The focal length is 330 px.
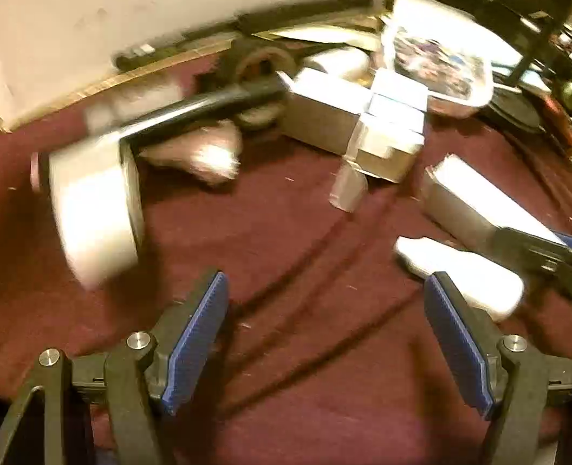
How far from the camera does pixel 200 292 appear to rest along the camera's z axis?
10.3cm

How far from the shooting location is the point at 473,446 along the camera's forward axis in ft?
0.37

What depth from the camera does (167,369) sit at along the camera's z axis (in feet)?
0.25

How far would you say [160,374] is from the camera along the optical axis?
0.07 m

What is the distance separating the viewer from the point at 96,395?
72 millimetres

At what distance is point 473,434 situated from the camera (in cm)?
11.7
